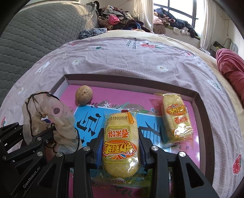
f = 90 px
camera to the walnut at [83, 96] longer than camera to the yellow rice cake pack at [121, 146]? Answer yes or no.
yes
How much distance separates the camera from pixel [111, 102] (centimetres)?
16.9 cm
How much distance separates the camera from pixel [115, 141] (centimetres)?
9.2 cm
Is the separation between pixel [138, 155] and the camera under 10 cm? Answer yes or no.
yes
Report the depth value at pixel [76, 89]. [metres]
0.192 m
